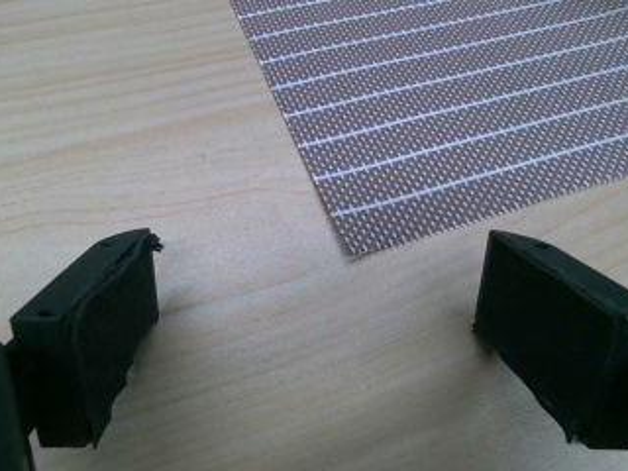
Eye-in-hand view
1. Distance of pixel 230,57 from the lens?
approx. 14.3 cm
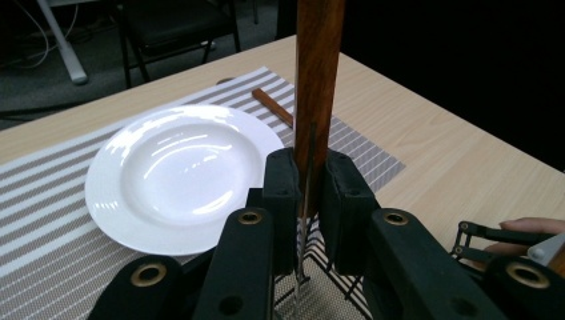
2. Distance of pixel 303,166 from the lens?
approx. 9.3 cm
